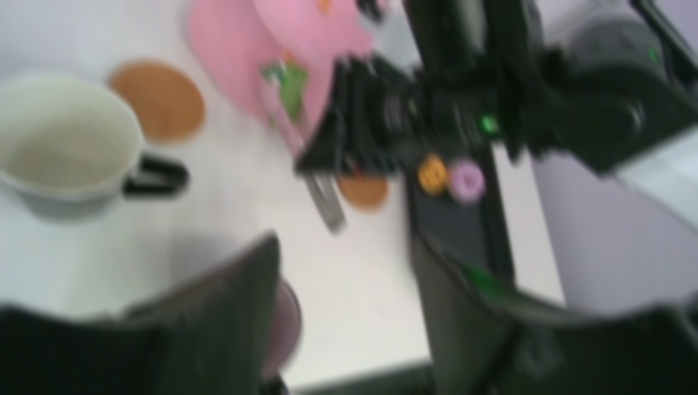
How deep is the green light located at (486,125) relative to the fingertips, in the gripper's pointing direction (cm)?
10.1
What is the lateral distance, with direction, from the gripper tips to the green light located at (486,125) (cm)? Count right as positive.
+9.0
